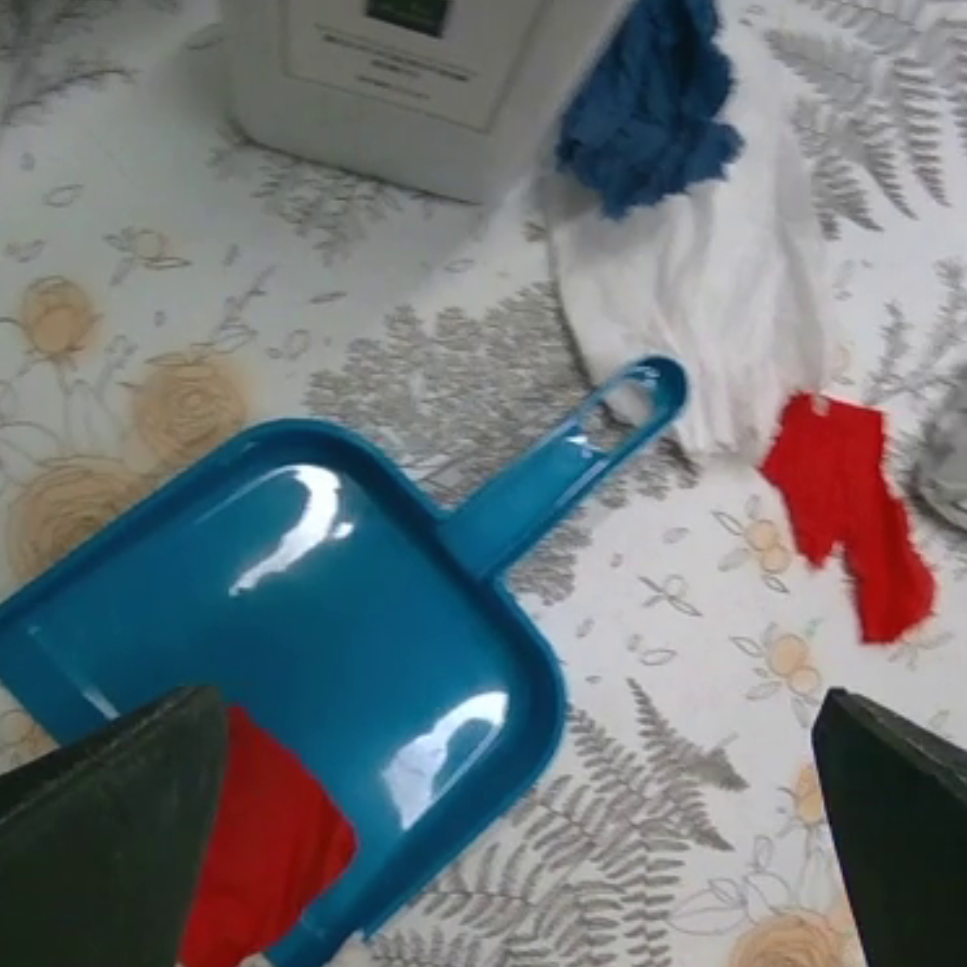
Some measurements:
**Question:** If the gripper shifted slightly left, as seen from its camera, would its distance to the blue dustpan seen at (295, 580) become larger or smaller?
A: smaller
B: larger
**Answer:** A

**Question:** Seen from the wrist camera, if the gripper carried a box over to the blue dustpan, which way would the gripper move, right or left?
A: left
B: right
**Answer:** A

